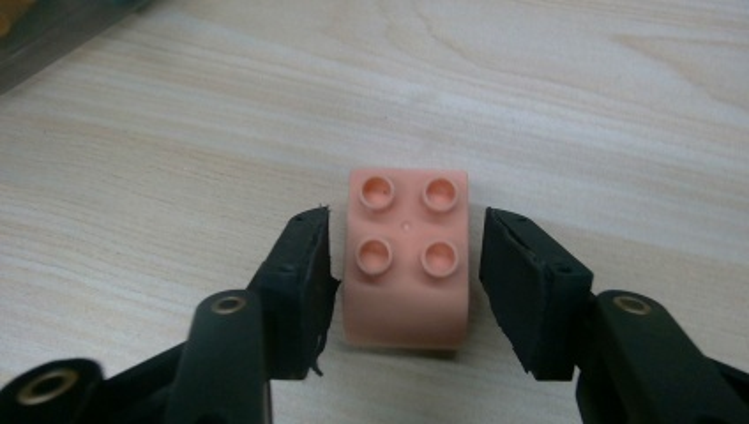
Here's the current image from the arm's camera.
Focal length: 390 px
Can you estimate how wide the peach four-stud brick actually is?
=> Somewhere near 1.1 inches.
